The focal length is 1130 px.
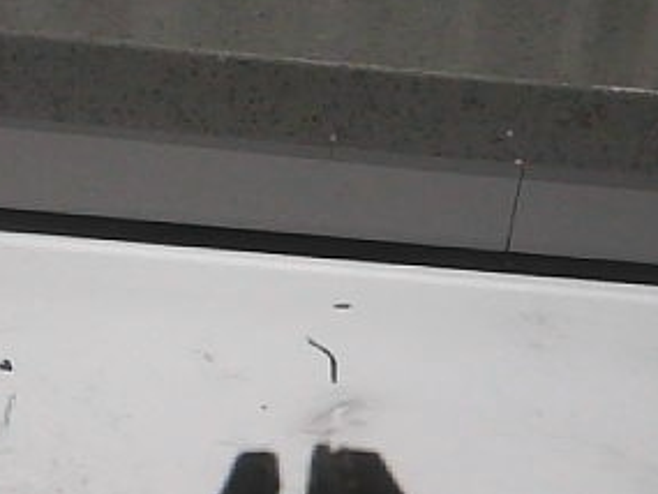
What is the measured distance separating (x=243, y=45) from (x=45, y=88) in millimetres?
89

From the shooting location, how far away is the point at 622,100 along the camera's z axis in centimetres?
49.8

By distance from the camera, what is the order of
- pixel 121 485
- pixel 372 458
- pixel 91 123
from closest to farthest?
1. pixel 372 458
2. pixel 121 485
3. pixel 91 123

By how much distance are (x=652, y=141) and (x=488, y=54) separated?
0.084 m

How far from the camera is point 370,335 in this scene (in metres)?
0.478

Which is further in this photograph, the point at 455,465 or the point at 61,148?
the point at 61,148

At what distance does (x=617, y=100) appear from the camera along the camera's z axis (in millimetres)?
498

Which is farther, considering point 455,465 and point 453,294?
point 453,294

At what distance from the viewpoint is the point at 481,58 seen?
1.708ft

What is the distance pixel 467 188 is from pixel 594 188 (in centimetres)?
5.8

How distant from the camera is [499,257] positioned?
54.6 centimetres

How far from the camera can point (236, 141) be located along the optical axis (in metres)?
0.512

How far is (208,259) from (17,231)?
0.092 metres

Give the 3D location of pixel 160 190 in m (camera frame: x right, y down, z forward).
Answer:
(-0.079, -0.026, 0.527)

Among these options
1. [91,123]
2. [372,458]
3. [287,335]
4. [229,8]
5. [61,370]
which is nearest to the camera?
[372,458]

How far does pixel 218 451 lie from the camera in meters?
0.397

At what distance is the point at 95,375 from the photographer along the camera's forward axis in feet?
1.414

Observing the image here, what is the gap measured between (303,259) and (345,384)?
105 mm

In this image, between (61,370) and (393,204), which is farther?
(393,204)

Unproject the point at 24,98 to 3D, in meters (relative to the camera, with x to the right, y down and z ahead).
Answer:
(-0.135, -0.066, 0.501)

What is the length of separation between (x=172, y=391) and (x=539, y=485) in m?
0.140

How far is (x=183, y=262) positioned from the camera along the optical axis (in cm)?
52.0

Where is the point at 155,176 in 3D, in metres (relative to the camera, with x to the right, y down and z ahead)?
(-0.080, -0.033, 0.523)
